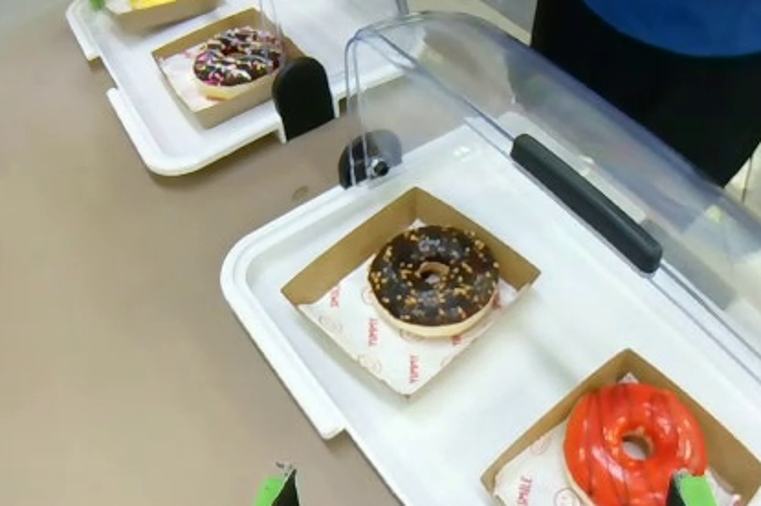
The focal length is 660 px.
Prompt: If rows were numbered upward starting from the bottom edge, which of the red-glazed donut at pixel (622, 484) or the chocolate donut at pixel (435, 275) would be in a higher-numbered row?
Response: the chocolate donut

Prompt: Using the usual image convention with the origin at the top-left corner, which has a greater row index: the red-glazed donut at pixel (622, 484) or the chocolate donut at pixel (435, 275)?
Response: the red-glazed donut

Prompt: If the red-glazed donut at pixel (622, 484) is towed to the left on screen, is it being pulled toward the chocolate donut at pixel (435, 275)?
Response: yes

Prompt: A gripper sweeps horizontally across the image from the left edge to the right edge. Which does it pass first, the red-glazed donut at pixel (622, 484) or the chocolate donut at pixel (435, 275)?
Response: the chocolate donut

